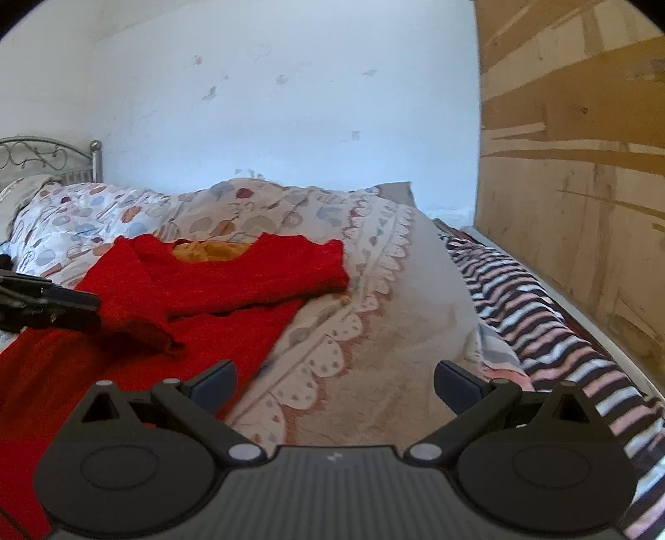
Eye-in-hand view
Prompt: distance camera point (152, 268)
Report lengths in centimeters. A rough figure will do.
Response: 41cm

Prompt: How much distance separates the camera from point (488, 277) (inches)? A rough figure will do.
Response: 21in

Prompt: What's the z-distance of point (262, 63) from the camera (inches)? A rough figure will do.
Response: 48in

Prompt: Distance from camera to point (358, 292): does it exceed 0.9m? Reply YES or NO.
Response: NO

